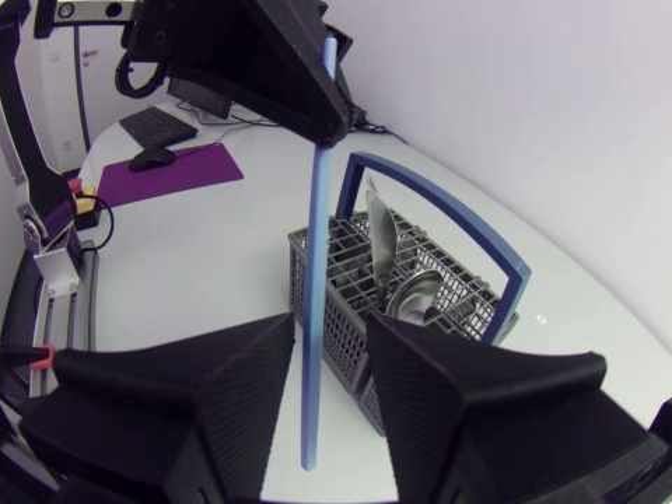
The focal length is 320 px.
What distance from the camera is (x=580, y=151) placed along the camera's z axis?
20.33 inches

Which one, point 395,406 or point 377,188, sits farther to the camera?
point 377,188

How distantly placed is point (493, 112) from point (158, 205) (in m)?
0.81

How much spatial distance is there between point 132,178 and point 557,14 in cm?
106.5

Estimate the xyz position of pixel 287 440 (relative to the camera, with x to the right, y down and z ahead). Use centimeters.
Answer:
(-4.8, 19.0, 27.8)

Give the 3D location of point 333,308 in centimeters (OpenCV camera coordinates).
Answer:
(-0.2, 5.4, 30.0)

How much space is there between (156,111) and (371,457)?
1260 mm

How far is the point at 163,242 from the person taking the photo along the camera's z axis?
482mm

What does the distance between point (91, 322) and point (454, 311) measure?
1.419 ft

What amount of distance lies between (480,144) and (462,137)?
0.216ft

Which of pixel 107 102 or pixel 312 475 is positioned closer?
pixel 312 475

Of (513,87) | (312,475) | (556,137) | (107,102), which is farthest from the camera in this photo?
(107,102)

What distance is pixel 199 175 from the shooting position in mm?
670

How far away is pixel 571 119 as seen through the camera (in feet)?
1.67

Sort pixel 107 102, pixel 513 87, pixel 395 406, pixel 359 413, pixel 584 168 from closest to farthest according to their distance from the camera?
pixel 395 406
pixel 359 413
pixel 584 168
pixel 513 87
pixel 107 102

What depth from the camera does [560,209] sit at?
60.1 centimetres

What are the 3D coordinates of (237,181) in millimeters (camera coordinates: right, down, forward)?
(-219, -155, 670)

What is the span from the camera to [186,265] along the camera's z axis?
45.1cm

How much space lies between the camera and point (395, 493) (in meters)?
0.24

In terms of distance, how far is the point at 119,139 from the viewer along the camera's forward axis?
2.753ft

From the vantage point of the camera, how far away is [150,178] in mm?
639

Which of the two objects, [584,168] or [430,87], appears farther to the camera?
[430,87]

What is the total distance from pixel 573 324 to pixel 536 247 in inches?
8.77
